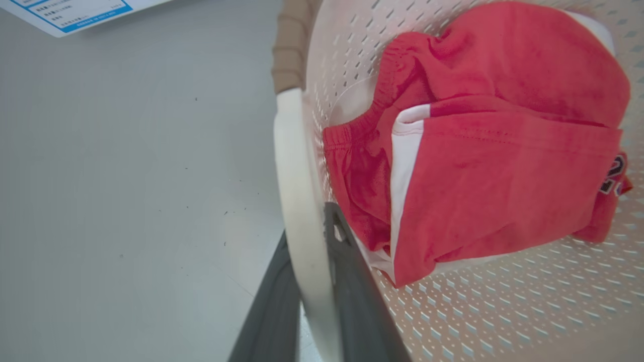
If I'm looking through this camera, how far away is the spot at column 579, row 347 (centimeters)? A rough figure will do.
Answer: 13 centimeters
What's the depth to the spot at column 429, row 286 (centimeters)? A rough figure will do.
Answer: 19 centimeters
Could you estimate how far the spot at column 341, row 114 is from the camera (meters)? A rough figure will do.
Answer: 0.20 meters
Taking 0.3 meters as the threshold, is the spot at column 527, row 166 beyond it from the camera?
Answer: no
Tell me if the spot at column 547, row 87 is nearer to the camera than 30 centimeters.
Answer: yes
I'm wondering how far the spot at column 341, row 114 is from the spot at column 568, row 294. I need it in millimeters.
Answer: 205 millimeters
